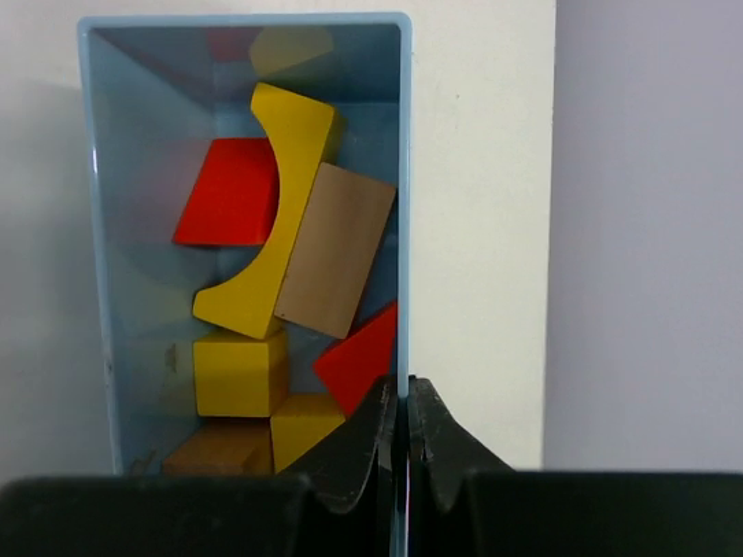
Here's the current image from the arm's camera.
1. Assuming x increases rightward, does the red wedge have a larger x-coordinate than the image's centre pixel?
no
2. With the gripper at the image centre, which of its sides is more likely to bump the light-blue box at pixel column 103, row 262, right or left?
left
